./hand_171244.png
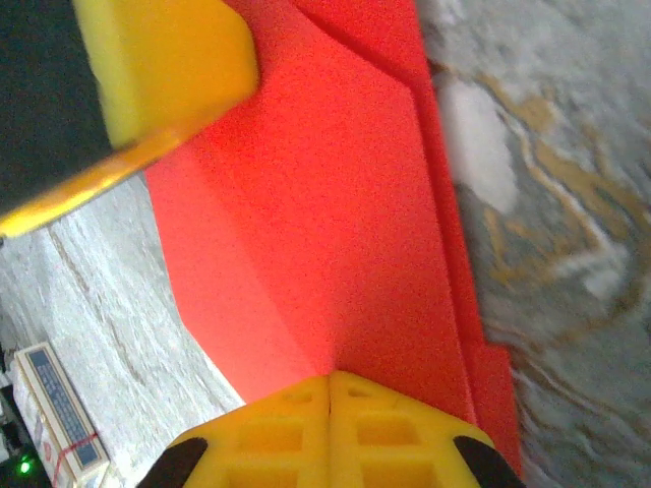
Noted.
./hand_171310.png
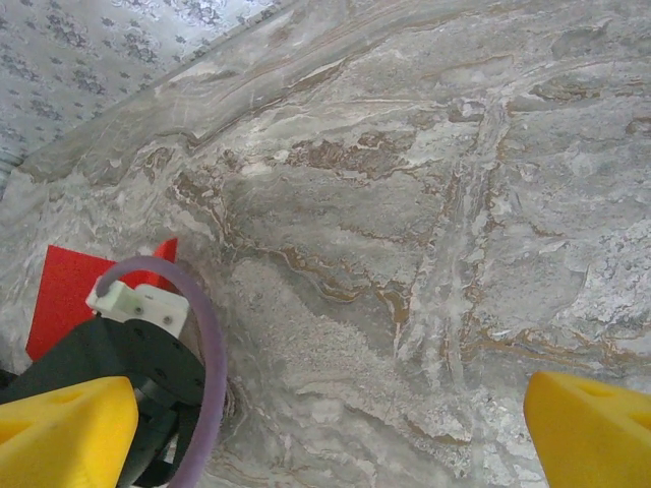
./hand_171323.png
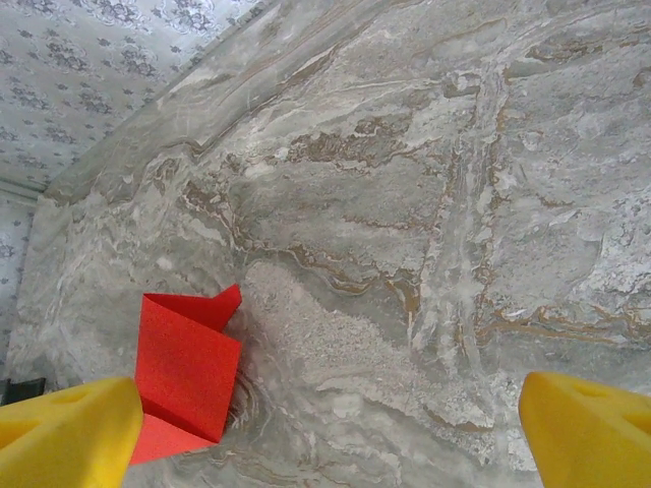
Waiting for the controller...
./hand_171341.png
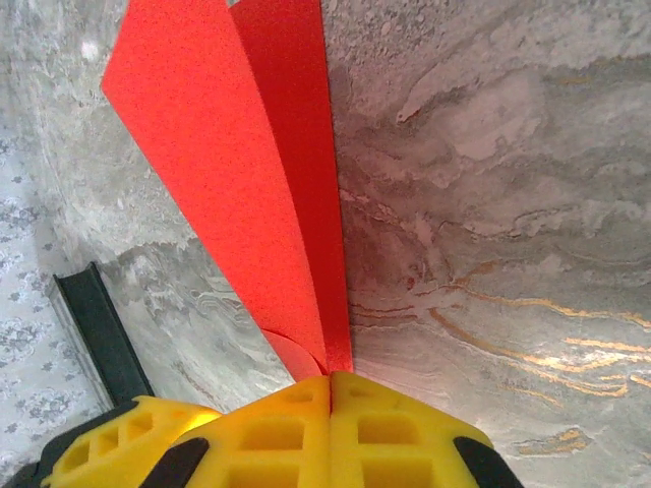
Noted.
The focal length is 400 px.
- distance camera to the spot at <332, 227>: 0.142 metres
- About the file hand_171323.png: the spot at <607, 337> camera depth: 0.193 metres
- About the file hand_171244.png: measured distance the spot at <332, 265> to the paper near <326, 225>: 0.009 metres
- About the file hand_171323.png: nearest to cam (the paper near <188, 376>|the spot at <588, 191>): the spot at <588, 191>
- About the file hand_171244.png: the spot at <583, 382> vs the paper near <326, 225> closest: the spot at <583, 382>
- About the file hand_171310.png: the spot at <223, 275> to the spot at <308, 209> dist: 0.100 metres
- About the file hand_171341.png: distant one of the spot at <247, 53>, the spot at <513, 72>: the spot at <247, 53>
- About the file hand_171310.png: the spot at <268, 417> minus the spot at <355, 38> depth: -0.084 metres
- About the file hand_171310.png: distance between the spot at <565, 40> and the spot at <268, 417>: 0.337 metres
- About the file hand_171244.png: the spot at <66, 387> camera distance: 0.238 metres
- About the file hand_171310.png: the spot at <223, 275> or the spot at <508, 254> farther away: the spot at <223, 275>
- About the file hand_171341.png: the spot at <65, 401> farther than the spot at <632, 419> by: 0.494 metres
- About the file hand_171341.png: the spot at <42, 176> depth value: 0.524 metres
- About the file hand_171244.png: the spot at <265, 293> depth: 0.099 metres
